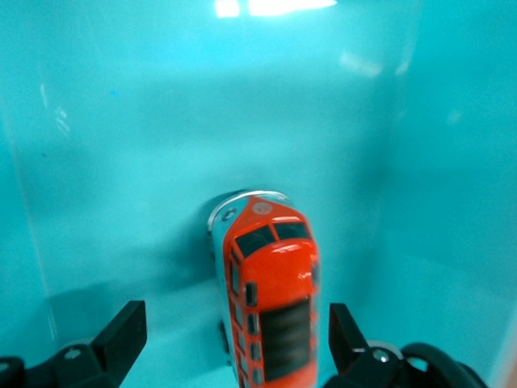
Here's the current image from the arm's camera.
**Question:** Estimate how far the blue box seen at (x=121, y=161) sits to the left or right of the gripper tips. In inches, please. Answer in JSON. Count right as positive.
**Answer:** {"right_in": -2.1}

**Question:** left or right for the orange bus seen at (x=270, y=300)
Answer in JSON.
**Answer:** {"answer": "right"}

